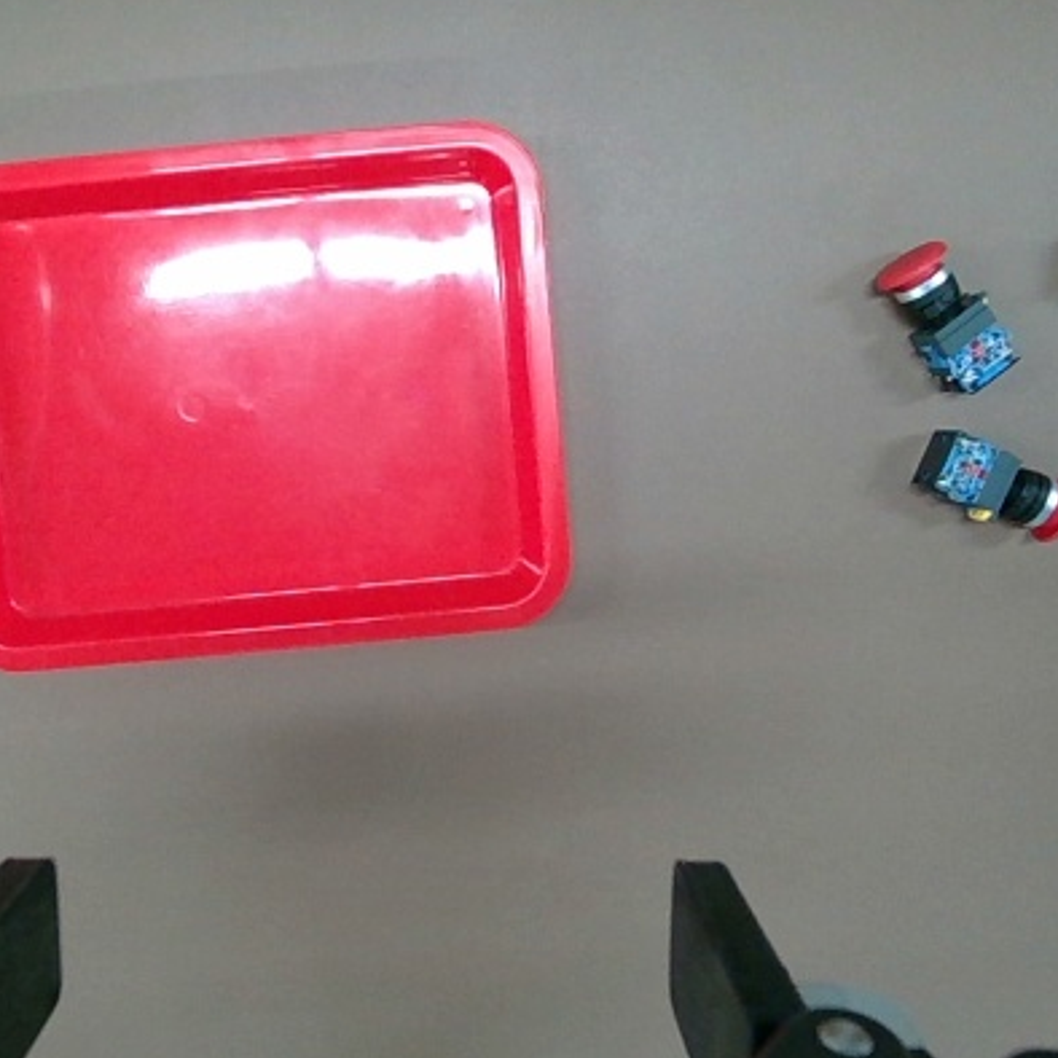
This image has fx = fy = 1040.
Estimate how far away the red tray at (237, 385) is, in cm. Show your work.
True size ~ 26.0 cm
Opposite edges: (213, 147), (257, 647)
Size in pixels = sqrt((257 - 213)**2 + (647 - 147)**2) = 502 px
Distance = focal length * true size / size in pixels = 1040 * 26.0 / 502 = 53.9 cm
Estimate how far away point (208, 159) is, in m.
0.53
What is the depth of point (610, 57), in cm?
55.4
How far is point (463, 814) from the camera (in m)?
0.59
